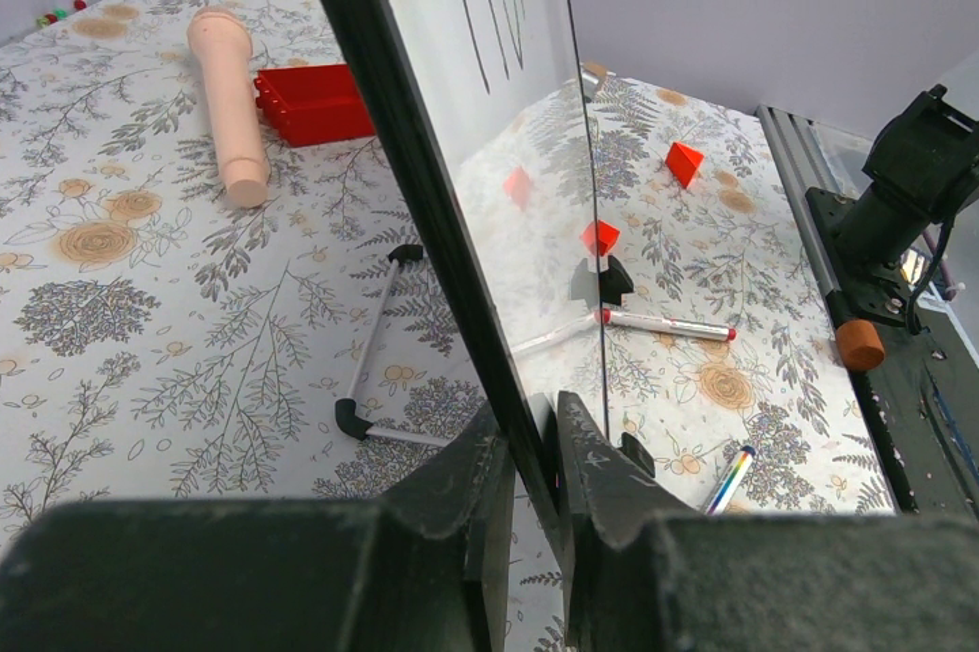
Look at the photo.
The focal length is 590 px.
- the red box near (309, 101) side-to-side offset: 19.3 cm left
- the marker near (741, 462) sideways distance from gripper: 12.3 cm right
- axial distance tip to the marker near (741, 462): 8.5 cm
